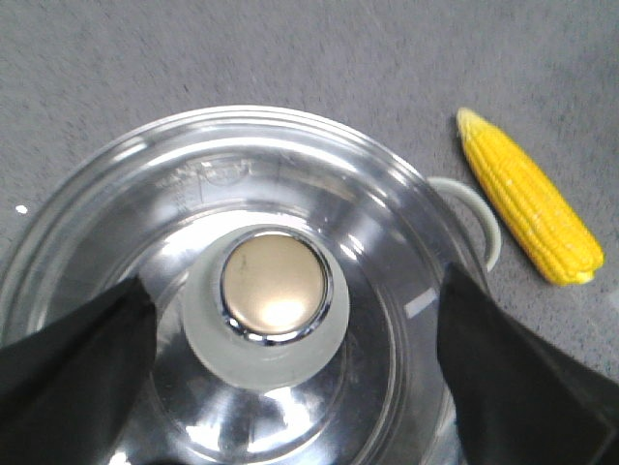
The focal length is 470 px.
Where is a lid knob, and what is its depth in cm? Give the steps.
Location: (274, 286)
Endpoints: (222, 283), (326, 283)
Apparent size = 326 - 222 = 104 px
Real size ~ 3.9 cm
Distance from the camera = focal length * real size / apparent size = 470 * 3.9 / 104 = 17.6 cm
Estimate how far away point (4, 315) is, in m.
0.213
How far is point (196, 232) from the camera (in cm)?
30.8
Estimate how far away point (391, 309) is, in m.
0.288
